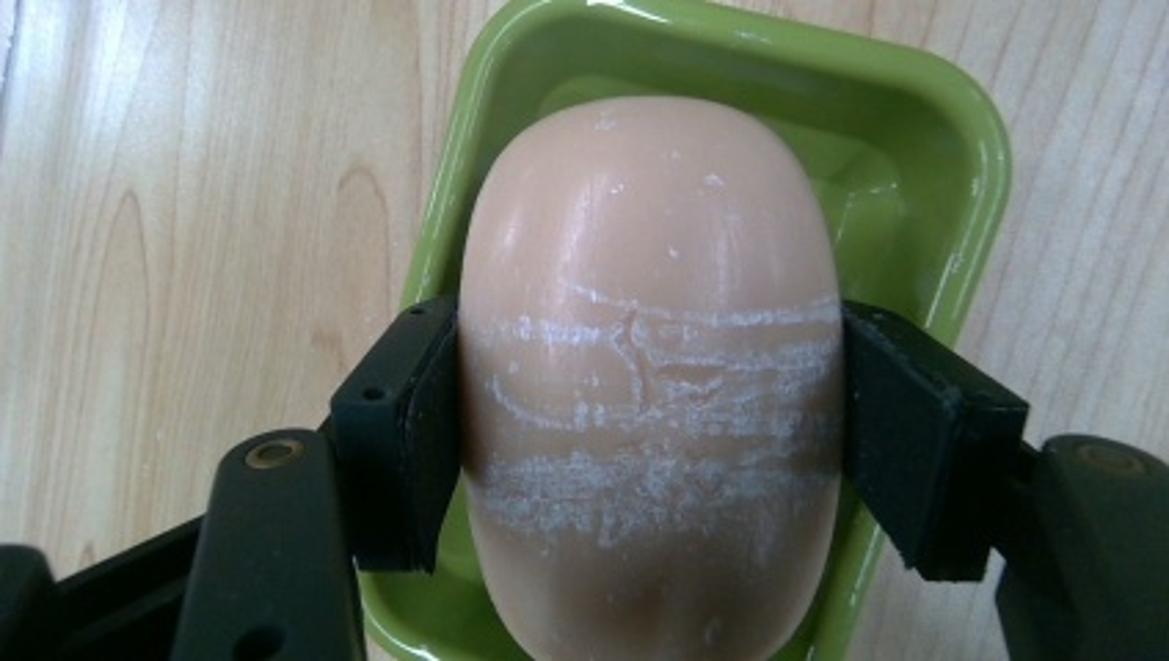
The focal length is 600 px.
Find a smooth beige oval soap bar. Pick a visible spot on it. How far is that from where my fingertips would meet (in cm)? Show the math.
Where the fingertips would meet: at (635, 370), depth ≈ 11.4 cm
Smooth beige oval soap bar: at (652, 304), depth ≈ 6.7 cm
Ahead = object depth − fingertip depth = 6.7 − 11.4 = -4.7 cm
Right of the fingertips ≈ -0.2 cm
Down from the fingertips ≈ -1.0 cm
Distance = √(ahead² + right² + down²) = √((-4.7)² + (-0.2)² + (-1.0)²) = 4.8 cm
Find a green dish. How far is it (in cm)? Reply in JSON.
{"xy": [883, 117], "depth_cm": 10.5}
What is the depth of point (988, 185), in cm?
9.2
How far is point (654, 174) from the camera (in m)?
0.070
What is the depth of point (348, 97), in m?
0.143
